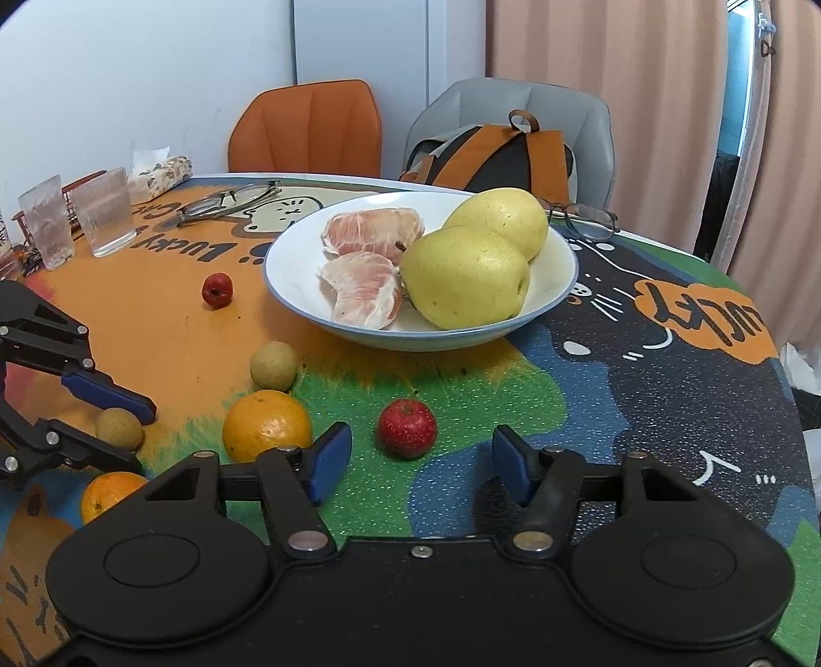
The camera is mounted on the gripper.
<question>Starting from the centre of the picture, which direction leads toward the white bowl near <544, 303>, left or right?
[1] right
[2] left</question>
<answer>[1]</answer>
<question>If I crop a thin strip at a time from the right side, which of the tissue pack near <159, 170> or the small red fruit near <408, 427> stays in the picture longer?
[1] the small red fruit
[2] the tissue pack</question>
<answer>[2]</answer>
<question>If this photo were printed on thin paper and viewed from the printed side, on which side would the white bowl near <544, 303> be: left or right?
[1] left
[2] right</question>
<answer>[2]</answer>
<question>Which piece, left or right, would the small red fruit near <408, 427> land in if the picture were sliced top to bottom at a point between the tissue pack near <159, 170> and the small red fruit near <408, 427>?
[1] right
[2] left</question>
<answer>[1]</answer>
